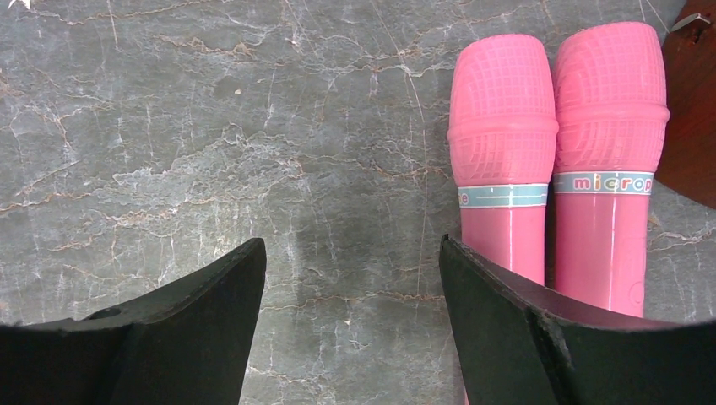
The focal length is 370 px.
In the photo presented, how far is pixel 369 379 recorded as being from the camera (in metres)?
0.179

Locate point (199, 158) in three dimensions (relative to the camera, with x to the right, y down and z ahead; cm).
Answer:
(-7.9, -2.3, 18.4)

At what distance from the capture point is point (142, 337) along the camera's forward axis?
0.209 feet

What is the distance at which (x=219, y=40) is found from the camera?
186 mm

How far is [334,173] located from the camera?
18.3 cm

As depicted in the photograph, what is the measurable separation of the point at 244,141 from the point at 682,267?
22.7 centimetres

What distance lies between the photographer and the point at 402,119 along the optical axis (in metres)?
0.183

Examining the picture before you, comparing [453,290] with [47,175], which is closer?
[453,290]

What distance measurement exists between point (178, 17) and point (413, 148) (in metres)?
0.139

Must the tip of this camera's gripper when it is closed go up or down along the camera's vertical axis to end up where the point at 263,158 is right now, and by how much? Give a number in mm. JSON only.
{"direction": "up", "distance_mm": 40}

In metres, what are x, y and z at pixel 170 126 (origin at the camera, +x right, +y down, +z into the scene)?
(-0.094, -0.040, 0.185)

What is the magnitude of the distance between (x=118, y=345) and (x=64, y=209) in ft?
0.557

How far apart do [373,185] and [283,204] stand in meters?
0.046

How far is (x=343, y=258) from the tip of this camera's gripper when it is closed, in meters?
0.034

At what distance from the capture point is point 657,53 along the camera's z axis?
0.143m

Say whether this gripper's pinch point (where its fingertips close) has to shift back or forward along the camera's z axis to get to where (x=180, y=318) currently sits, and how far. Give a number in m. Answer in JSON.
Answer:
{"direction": "back", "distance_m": 0.072}

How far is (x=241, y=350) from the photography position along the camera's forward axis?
117 mm

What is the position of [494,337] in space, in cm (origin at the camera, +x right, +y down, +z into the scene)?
(3.5, 3.4, 9.2)

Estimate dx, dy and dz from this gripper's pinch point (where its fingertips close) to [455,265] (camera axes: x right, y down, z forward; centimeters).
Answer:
(3.6, 0.5, -2.2)

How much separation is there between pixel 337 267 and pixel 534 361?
11.9 cm

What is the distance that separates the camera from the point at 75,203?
0.184 meters

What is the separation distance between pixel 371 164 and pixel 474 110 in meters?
0.056

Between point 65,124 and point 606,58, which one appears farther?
point 65,124

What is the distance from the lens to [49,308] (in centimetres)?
18.3
